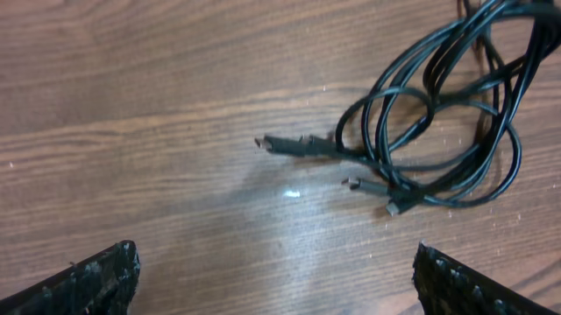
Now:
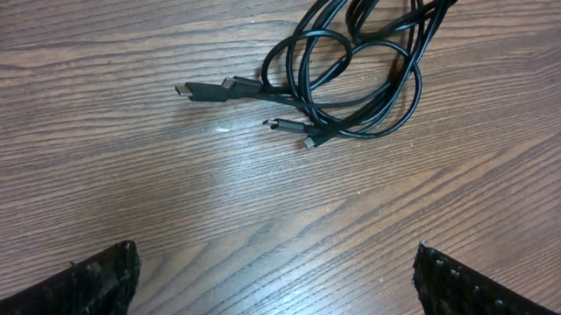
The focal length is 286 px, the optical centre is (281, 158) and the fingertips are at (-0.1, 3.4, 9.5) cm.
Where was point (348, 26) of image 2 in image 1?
[426, 87]
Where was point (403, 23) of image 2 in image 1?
[485, 82]
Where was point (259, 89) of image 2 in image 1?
[335, 150]
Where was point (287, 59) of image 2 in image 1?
[363, 118]
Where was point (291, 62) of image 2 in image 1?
[367, 123]
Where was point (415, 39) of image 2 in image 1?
[502, 100]
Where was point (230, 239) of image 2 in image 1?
out of view
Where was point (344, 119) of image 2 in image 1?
[429, 184]
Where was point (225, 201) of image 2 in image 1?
[295, 277]
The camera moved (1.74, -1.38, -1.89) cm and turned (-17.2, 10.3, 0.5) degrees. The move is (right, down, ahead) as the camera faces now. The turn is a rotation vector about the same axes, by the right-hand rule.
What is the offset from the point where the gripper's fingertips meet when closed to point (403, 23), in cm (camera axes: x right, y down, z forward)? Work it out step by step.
Same point in image 1: (485, 82)
Lens distortion: small
Corrected for the turn = (485, 82) rotated by (17.2, -10.3, -0.5) degrees = (435, -8)
Disparity in x = 435 − 403 = 32 px
Pixels from centre = 435 − 281 = 154 px
Depth = (focal length × move right − pixels from centre × move ahead) ÷ disparity = (286 × 1.74 − 154 × (-1.89)) ÷ 32 = (497.64 − (-291.06)) ÷ 32 = 788.7 ÷ 32 = 24.6 cm
Right of the camera ≈ 10.7 cm
Down from the camera ≈ -11.8 cm
From the fingertips = (right, down, depth) − fingertips = (10.7, -11.8, 24.6) − (-0.1, 3.4, 9.5) = (10.8, -15.2, 15.1) cm
Between the fingers? no
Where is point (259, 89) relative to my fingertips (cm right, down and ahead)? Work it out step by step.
Same point in image 1: (335, 150)
Lens distortion: small
Corrected for the turn = (335, 150) rotated by (17.2, -10.3, -0.5) degrees = (284, 61)
Disparity in y = 61 − 89 = -28 px
Pixels from centre = 61 − 158 = -97 px
Depth = (focal length × move down − pixels from centre × move ahead) ÷ disparity = (286 × (-1.38) − (-97) × (-1.89)) ÷ (-28) = (-394.68 − 183.33) ÷ (-28) = -578.01 ÷ (-28) = 20.6 cm
Right of the camera = (x − centre x) × depth ÷ focal length = (259 − 281) × 20.6 ÷ 286 = -1.6 cm
Down from the camera = (y − centre y) × depth ÷ focal length = (89 − 158) × 20.6 ÷ 286 = -5.0 cm
From the fingertips = (right, down, depth) − fingertips = (-1.6, -5.0, 20.6) − (-0.1, 3.4, 9.5) = (-1.5, -8.4, 11.1) cm
Between the fingers? no
